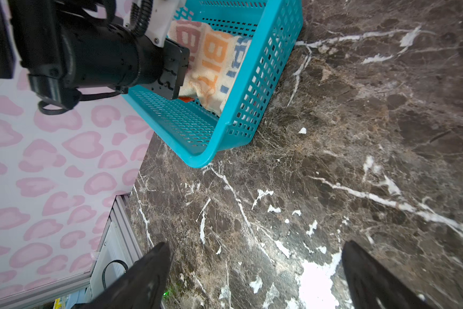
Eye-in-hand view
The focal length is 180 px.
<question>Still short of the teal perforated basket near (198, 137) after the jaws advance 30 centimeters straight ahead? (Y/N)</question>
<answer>N</answer>
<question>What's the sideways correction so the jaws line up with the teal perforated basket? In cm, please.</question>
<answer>left: 7.9</answer>
